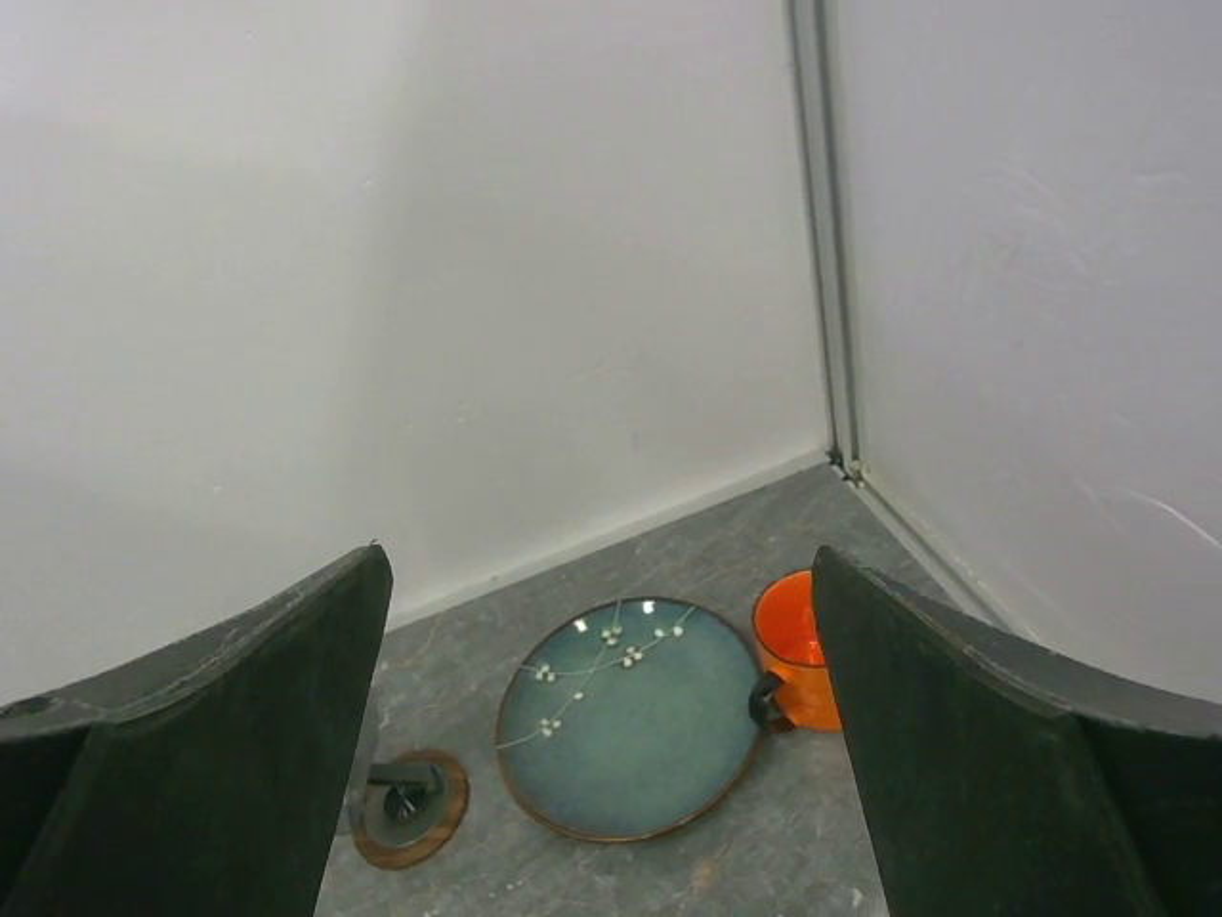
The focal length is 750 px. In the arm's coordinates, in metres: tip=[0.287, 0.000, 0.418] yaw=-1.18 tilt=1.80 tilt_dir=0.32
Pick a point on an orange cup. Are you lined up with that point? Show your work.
Orange cup: pixel (791, 696)
Where the gripper would land if it went straight down: below the picture
Gap right in the picture ~ 0.038 m
Gap up in the picture ~ 0.214 m
Picture right, in the arm's axes = (cos(yaw), sin(yaw)) = (cos(-1.18), sin(-1.18)) = (0.381, -0.925)
Picture up, in the arm's axes = (-sin(yaw), cos(yaw)) = (0.925, 0.381)
Move = gap right * picture right + gap up * picture up = 0.038 * (0.381, -0.925) + 0.214 * (0.925, 0.381) = (0.212, 0.046) m
Goal = tip + move = (0.287, 0.000) + (0.212, 0.046) = (0.499, 0.046) m
Length of the move = sqrt(0.212**2 + 0.046**2) = 0.217 m
Lined up (within 0.02 m)? 0.217 >= 0.02, so no
